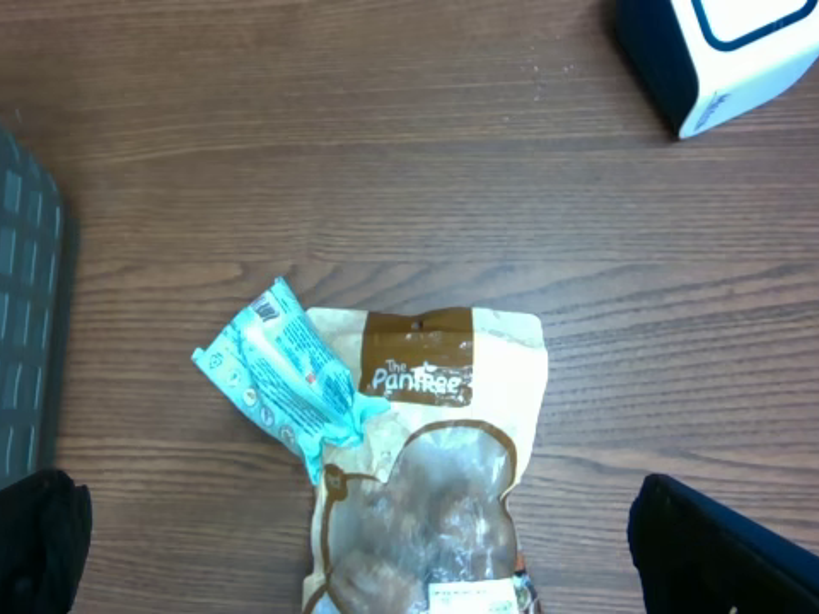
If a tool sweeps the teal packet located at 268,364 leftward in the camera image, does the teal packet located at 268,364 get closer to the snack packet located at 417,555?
no
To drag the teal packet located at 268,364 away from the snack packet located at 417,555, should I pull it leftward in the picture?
yes
